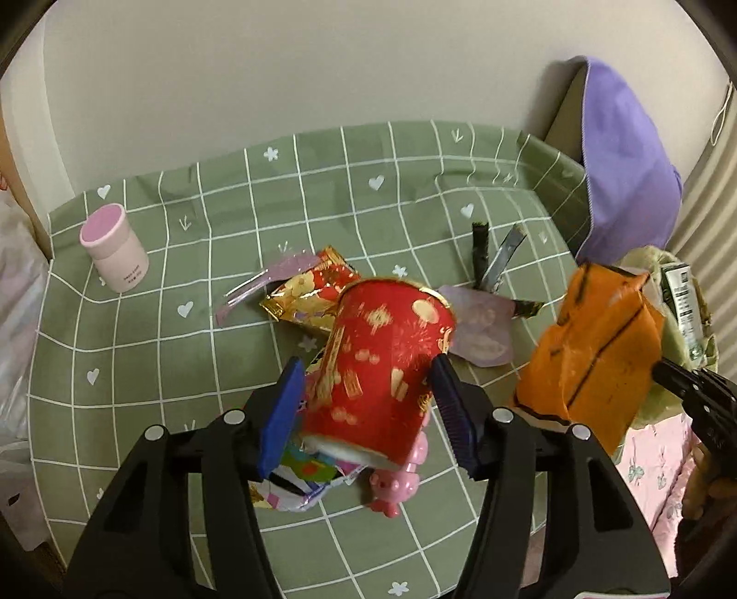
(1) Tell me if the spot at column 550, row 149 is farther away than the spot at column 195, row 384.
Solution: Yep.
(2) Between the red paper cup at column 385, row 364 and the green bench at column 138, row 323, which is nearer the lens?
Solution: The red paper cup.
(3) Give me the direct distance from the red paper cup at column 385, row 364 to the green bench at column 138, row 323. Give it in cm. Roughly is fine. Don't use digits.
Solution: Twenty-one centimetres.
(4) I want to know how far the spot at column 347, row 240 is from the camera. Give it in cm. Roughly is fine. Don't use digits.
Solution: Twenty-seven centimetres.
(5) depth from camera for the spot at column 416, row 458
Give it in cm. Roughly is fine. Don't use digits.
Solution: Fifteen centimetres.
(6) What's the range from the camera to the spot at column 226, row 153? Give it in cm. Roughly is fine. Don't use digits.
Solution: Twenty-two centimetres.
